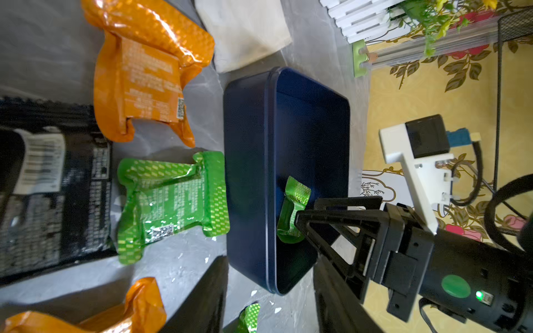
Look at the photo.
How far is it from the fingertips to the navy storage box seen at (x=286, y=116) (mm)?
I'd put it at 187 mm.
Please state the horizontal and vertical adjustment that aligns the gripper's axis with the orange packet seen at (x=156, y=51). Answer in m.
You'd move 0.070 m to the left and 0.093 m up.
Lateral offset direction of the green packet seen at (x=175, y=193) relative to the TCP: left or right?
Pretty sure it's left.
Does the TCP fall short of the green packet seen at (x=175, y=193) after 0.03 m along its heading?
yes
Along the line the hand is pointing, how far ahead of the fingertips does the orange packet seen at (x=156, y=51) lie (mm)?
Roughly 71 mm.
